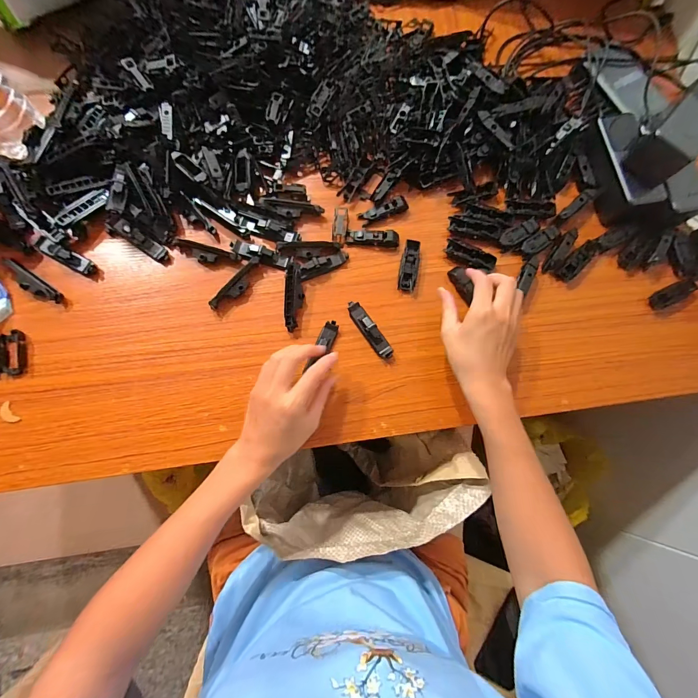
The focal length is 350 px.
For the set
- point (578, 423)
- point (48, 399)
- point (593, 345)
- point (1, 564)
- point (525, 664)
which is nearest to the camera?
point (525, 664)

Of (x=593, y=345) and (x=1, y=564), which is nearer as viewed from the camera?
(x=593, y=345)

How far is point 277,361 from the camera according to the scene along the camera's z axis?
0.339 metres

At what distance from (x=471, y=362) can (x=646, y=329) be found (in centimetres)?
28.5

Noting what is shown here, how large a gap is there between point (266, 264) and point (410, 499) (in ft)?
1.305

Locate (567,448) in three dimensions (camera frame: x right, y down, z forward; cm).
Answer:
(51.3, 23.3, 81.4)

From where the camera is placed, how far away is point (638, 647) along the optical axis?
2.270 feet

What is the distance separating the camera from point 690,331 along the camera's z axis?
45.3 centimetres

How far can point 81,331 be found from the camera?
1.309 feet

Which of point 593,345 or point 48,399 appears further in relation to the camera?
point 593,345

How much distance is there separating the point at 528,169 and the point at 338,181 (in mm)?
253

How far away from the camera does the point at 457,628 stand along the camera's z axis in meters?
0.462

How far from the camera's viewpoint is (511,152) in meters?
0.451

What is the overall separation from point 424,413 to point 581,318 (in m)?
0.236

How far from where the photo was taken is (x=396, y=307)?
0.429 meters

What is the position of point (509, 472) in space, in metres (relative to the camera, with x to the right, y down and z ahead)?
(0.156, 0.120, 0.337)

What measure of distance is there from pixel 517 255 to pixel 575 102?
10.81 inches

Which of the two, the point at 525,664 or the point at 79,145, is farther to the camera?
the point at 79,145

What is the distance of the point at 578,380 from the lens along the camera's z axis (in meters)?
0.425

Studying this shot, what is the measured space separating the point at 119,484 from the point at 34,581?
0.333 meters

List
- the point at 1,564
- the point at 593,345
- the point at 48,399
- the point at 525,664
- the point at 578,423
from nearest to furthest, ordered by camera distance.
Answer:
the point at 525,664 < the point at 48,399 < the point at 593,345 < the point at 578,423 < the point at 1,564

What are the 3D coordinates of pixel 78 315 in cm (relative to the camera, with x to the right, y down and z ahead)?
(-31.4, -3.9, 40.2)

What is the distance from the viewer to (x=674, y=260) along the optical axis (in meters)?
0.473
